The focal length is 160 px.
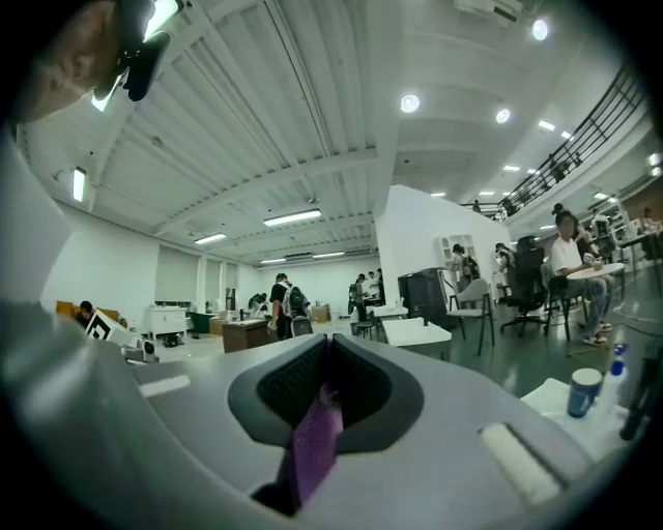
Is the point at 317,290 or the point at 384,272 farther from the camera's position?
the point at 317,290

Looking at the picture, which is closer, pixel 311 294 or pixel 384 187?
pixel 384 187

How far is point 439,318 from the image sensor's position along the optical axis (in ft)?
7.06

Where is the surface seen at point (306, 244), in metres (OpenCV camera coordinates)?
(-0.839, -0.443, 5.156)

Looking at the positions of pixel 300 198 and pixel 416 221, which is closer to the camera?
pixel 300 198

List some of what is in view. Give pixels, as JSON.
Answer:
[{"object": "towel", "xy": [315, 450]}]

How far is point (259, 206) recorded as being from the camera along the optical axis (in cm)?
301.0

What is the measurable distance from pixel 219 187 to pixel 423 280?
12.567 ft

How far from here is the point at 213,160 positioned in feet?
5.56

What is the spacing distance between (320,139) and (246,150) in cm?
99.6

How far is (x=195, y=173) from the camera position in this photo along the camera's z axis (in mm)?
1786

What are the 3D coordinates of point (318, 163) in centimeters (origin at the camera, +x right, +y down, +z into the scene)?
(-17.7, -132.0, 197.6)

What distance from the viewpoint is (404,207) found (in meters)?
3.90

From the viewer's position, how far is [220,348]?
274.3 centimetres

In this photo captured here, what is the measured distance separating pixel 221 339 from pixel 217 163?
4.13 m

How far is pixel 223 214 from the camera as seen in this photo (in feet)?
10.07

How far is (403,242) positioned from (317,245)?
2.76 metres

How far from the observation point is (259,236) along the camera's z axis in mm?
4245
